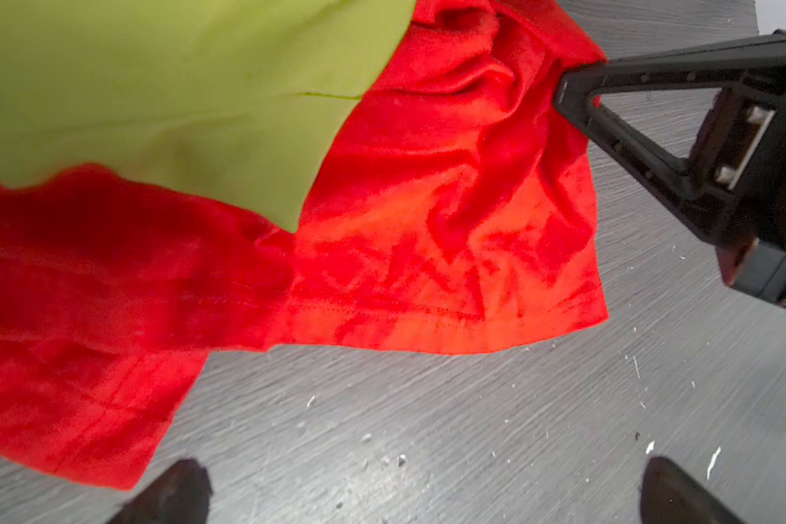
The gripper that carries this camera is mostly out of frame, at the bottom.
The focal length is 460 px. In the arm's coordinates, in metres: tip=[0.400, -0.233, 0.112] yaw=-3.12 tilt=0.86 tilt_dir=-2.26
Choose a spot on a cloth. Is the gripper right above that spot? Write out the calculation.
Cloth: at (42, 317)
Where the gripper would land: (250, 404)
Offset right in the image: about -0.062 m
Offset up in the image: about 0.031 m
Image right, in the arm's axes = (cos(yaw), sin(yaw)) = (cos(-3.12), sin(-3.12)) = (-1.000, -0.022)
Image up, in the arm's axes = (-sin(yaw), cos(yaw)) = (0.022, -1.000)
Move = offset right * image right + offset up * image up = -0.062 * (-1.000, -0.022) + 0.031 * (0.022, -1.000) = (0.063, -0.030) m
New position = tip + move = (0.400, -0.233) + (0.063, -0.030) = (0.463, -0.263) m
Length of the move = sqrt(0.063^2 + (-0.030)^2) = 0.070 m
Lined up (within 0.02 m)? 0.070 >= 0.02, so no
